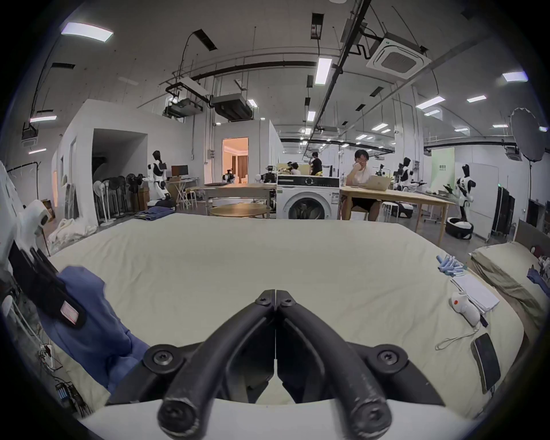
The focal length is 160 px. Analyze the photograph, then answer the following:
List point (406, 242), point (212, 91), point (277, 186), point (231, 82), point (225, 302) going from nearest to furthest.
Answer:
point (225, 302) → point (406, 242) → point (277, 186) → point (212, 91) → point (231, 82)

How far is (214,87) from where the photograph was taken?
471.1 cm

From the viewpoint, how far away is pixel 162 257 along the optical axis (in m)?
0.498

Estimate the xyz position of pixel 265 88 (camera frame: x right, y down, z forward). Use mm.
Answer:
(-428, -6267, 6133)

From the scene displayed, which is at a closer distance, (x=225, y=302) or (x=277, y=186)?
(x=225, y=302)

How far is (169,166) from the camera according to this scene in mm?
4649

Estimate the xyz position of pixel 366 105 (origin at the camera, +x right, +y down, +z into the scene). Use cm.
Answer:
(511.8, -640.0, 663.2)

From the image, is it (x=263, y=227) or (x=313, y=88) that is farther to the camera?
(x=313, y=88)

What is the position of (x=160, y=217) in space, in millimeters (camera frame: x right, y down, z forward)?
(-818, -16, 985)

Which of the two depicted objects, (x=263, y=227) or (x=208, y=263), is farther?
(x=263, y=227)

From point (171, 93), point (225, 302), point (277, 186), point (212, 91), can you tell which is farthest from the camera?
point (212, 91)

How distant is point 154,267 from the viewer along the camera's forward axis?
1.398 feet

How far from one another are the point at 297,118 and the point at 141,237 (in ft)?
30.624

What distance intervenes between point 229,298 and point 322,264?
0.309 m

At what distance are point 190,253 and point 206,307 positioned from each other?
0.300 meters

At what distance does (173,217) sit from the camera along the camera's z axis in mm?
1013

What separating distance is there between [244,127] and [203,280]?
6.706 metres

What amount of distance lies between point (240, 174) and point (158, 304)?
6858mm

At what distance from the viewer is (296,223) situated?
0.974 meters

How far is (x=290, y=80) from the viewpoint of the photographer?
5445 mm

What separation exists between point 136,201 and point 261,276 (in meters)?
5.042

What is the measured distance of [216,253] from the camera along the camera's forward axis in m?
0.565

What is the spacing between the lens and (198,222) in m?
0.947
